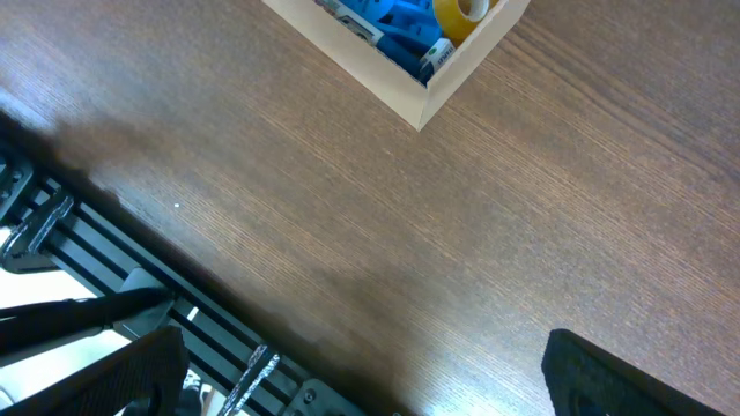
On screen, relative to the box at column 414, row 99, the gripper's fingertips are lower.
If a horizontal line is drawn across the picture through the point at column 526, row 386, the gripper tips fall above it.
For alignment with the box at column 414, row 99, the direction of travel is right.
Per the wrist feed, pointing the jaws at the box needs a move up.
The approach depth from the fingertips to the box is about 197 mm.
